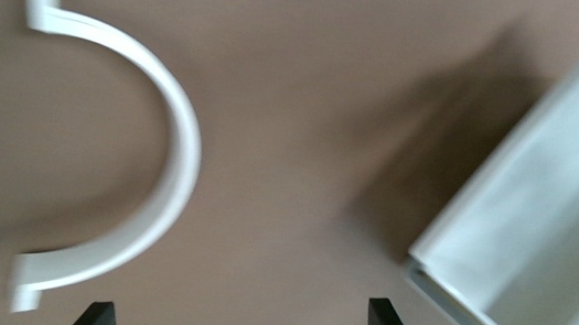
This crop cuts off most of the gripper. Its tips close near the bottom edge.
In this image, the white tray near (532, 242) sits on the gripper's right.
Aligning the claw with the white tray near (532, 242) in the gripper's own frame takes 27.6 cm to the right and 5.8 cm down.
